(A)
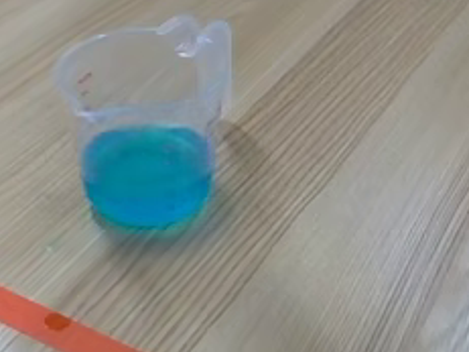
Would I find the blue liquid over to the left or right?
left

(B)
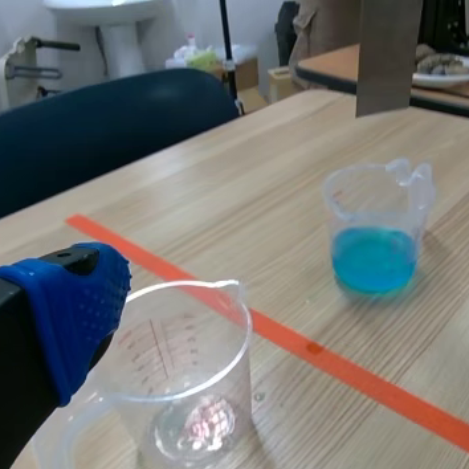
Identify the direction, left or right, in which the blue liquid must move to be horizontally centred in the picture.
left

